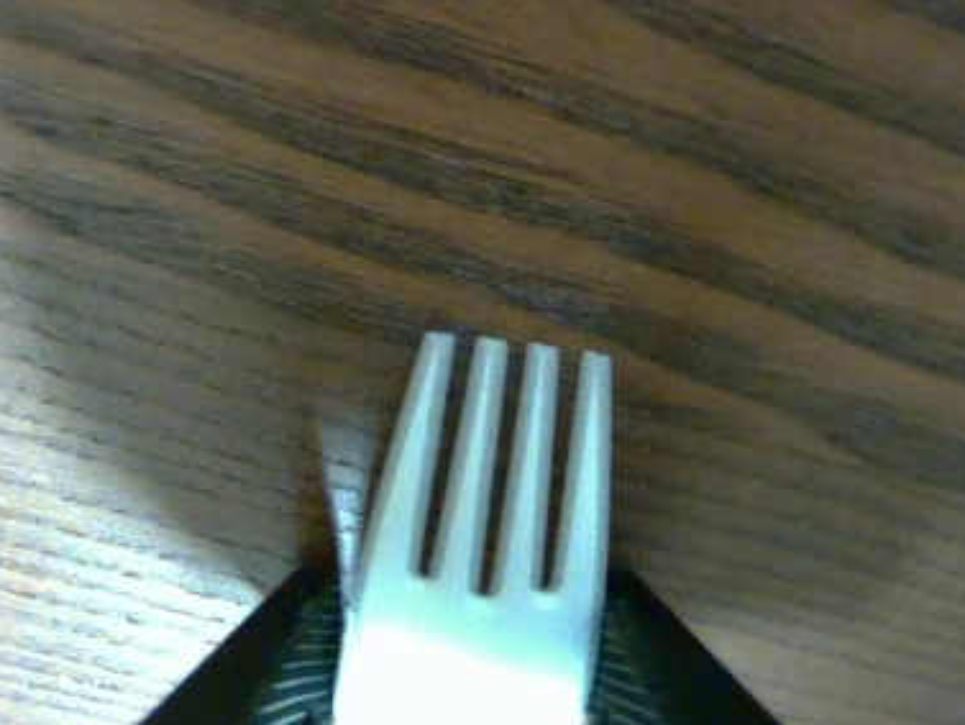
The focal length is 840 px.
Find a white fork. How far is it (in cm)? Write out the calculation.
Pixel: (464, 669)
Edge pixels: (365, 549), (602, 585)
Size in the image = sqrt((602 - 365)^2 + (585 - 549)^2) = 240 px
Actual size: about 2.5 cm
Distance = focal length * actual size / size in the image = 840 * 2.5 / 240 = 8.8 cm
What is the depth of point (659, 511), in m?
0.09
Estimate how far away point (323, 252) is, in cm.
8.0
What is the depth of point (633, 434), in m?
0.09
